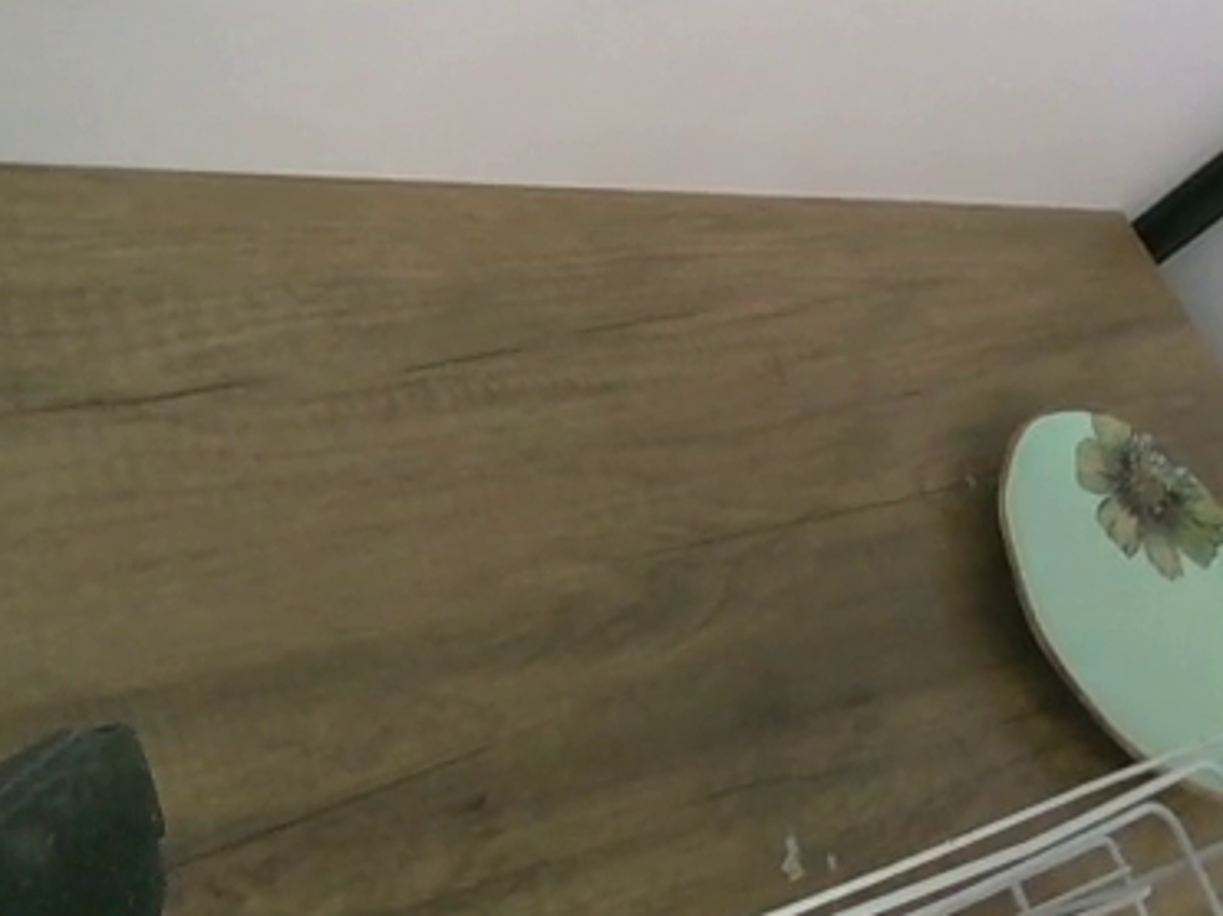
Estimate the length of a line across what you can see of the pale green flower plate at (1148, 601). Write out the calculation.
Actual size ≈ 16.6 cm
Edge pixels: (1066, 412), (1207, 735)
Size in pixels = √((1207 − 1066)² + (735 − 412)²) = 352 px
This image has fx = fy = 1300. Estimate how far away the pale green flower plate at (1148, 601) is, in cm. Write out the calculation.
Depth = focal length × actual size ÷ size in pixels = 1300 × 16.6 ÷ 352 = 61.3 cm
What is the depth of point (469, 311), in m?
0.49
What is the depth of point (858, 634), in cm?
51.5
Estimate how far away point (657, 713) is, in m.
0.44
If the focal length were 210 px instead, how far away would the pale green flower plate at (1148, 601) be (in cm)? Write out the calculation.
Depth = focal length × actual size ÷ size in pixels = 210 × 16.6 ÷ 352 = 9.9 cm
